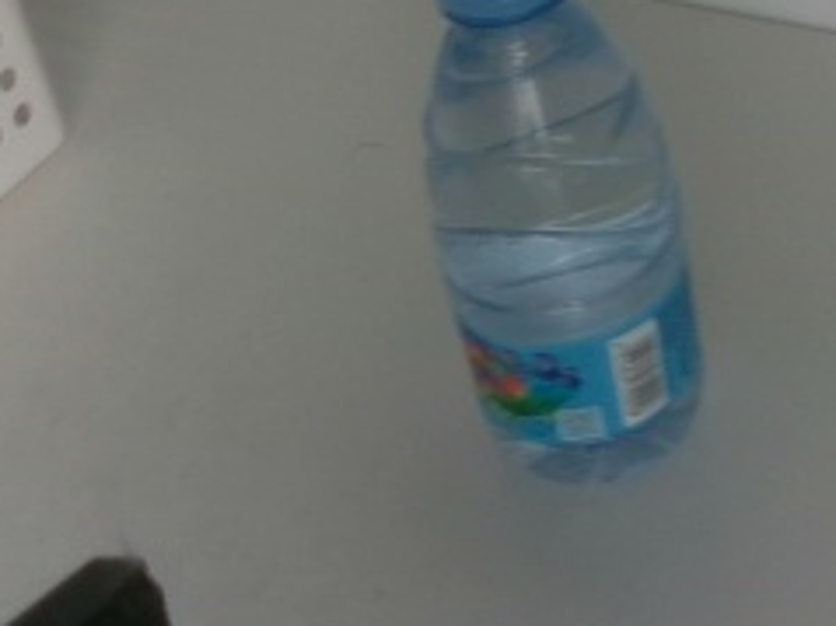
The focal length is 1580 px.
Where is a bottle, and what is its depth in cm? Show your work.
Location: (564, 215)
Edges: (432, 188), (671, 156)
Span in the image = √((671 − 432)² + (188 − 156)²) = 241 px
Physical span ≈ 6.1 cm
Distance = focal length × physical span / span in the image = 1580 × 6.1 / 241 = 40.0 cm
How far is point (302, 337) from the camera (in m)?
0.52
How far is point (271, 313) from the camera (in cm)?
53.2
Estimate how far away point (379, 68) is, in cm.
63.7
